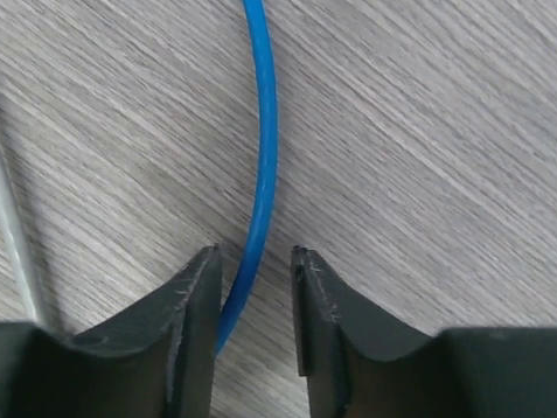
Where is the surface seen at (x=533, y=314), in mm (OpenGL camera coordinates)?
(92, -38, -167)

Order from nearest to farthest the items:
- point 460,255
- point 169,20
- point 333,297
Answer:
point 333,297, point 169,20, point 460,255

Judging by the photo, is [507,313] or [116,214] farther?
[507,313]

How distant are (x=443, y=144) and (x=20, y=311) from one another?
150mm

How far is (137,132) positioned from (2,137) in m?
0.041

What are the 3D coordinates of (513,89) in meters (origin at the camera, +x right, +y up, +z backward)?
(0.081, 0.041, -0.158)

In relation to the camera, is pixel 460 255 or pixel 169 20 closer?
pixel 169 20

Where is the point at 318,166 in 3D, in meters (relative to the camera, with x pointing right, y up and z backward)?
(0.013, 0.014, -0.152)

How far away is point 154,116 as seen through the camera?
5.65 inches

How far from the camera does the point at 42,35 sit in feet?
0.449

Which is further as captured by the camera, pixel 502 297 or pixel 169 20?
pixel 502 297

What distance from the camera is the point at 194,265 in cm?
12.0

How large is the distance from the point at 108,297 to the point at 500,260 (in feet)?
0.445

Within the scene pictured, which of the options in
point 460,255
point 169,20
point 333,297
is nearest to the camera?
point 333,297

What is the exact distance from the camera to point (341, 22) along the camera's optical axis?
148 millimetres

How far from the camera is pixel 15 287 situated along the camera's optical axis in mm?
144

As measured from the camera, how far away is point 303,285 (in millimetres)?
114

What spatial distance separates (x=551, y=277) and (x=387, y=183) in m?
0.072

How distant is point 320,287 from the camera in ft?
0.338

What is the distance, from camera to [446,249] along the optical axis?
16.1 centimetres

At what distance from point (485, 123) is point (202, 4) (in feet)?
0.335

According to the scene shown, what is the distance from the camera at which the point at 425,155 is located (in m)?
0.156

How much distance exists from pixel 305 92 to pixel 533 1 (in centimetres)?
8.5
